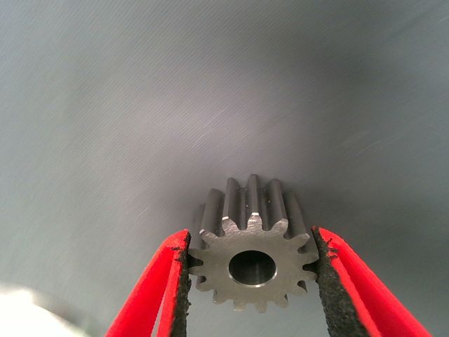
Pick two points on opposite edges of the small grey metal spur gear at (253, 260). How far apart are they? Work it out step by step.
True size: about 4.6 cm
Edge pixels: (236, 310), (280, 184)
Size in pixels = sqrt((280 - 236)^2 + (310 - 184)^2) = 133 px
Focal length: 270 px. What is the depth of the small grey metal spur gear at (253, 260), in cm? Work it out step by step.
Distance = focal length * true size / size in pixels = 270 * 4.6 / 133 = 9.3 cm
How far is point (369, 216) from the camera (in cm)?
11.0
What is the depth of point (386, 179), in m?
0.103
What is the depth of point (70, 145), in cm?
10.0
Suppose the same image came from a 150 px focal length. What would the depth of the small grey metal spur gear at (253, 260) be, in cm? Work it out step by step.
Distance = focal length * true size / size in pixels = 150 * 4.6 / 133 = 5.2 cm
